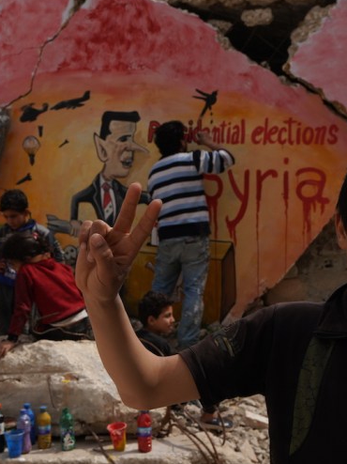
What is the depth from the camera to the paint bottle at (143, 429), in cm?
402.0
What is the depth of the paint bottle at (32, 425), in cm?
419.1
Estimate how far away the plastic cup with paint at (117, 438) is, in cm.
407.0
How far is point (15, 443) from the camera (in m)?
4.000
